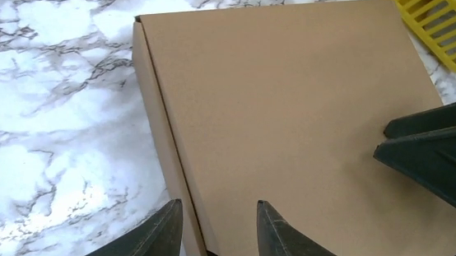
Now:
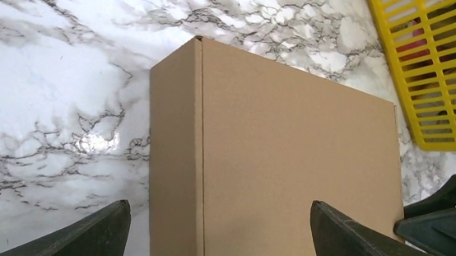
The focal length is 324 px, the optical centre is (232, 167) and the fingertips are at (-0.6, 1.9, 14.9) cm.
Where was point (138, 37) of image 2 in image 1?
[49, 117]
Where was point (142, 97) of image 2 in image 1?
[68, 166]
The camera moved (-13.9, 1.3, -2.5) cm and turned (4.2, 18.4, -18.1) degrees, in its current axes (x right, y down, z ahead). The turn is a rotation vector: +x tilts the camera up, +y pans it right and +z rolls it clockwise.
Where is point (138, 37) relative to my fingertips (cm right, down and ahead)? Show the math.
In image 1: (49, 117)
Lens distortion: small
With the camera's turn undone = (49, 117) rotated by (-4.2, -18.4, 18.1) degrees = (-87, 43)
Disparity in x = -87 − 138 = -225 px
Pixels from centre = -87 − 232 = -319 px
Depth = (focal length × move right − pixels from centre × move ahead) / disparity = (324 × (-13.9) − (-319) × (-2.5)) / (-225) = (-4503.6 − 797.5) / (-225) = -5301.1 / (-225) = 23.6 cm
Right of the camera = (x − centre x) × depth / focal length = (138 − 232) × 23.6 / 324 = -6.8 cm
Down from the camera = (y − centre y) × depth / focal length = (37 − 167) × 23.6 / 324 = -9.5 cm
Offset = (right, down, depth) − fingertips = (-6.8, -9.5, 23.6) − (-0.6, 1.9, 14.9) = (-6.2, -11.4, 8.7) cm
Between the fingers? no
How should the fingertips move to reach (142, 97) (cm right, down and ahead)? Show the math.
In image 1: (68, 166)
Lens distortion: small
With the camera's turn undone = (68, 166) rotated by (-4.2, -18.4, 18.1) degrees = (-84, 109)
Disparity in x = -84 − 142 = -226 px
Pixels from centre = -84 − 232 = -316 px
Depth = (focal length × move right − pixels from centre × move ahead) / disparity = (324 × (-13.9) − (-316) × (-2.5)) / (-226) = (-4503.6 − 790) / (-226) = -5293.6 / (-226) = 23.4 cm
Right of the camera = (x − centre x) × depth / focal length = (142 − 232) × 23.4 / 324 = -6.5 cm
Down from the camera = (y − centre y) × depth / focal length = (97 − 167) × 23.4 / 324 = -5.1 cm
Offset = (right, down, depth) − fingertips = (-6.5, -5.1, 23.4) − (-0.6, 1.9, 14.9) = (-5.9, -7.0, 8.5) cm
Between the fingers? no
